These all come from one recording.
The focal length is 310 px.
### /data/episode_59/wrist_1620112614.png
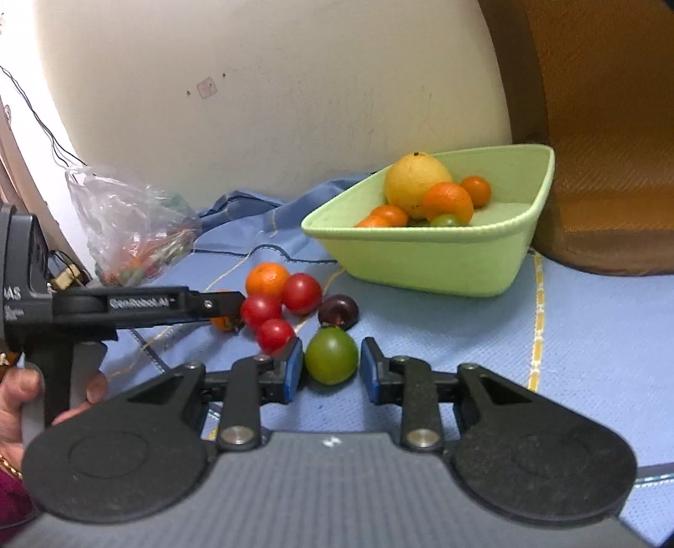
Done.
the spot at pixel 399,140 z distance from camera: 306 millimeters.
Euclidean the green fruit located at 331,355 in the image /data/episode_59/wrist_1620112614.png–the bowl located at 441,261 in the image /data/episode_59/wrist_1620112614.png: 76 millimeters.
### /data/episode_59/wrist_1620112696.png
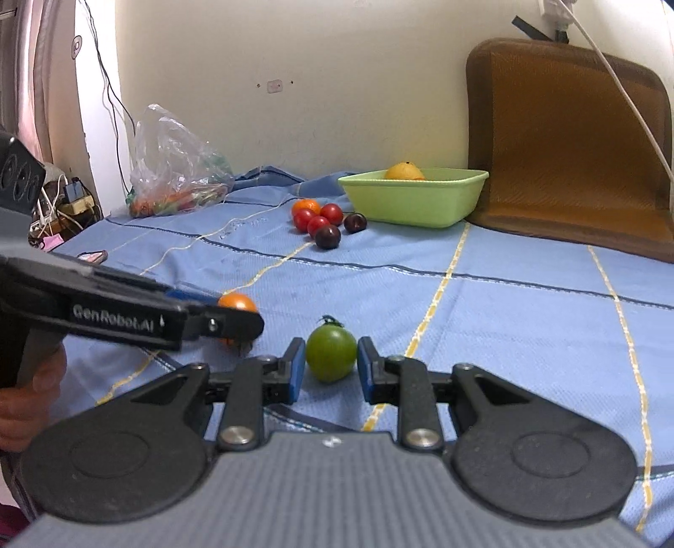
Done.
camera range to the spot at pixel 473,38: 335 millimeters.
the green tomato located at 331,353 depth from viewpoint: 139 millimeters.
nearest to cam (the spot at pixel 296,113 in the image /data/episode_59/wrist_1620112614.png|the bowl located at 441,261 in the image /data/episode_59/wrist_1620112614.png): The bowl located at 441,261 in the image /data/episode_59/wrist_1620112614.png.
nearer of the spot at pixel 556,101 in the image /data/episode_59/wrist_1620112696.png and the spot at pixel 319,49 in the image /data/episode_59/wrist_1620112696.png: The spot at pixel 556,101 in the image /data/episode_59/wrist_1620112696.png.
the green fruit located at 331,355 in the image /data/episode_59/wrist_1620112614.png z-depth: 155 millimeters.
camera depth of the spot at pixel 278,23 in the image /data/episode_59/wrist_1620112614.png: 258 millimeters.
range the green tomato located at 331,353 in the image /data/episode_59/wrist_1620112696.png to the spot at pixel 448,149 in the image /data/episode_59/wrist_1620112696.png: 427 millimeters.
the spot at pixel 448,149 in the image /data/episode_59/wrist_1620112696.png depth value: 446 millimeters.
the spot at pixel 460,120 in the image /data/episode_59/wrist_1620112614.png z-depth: 262 millimeters.
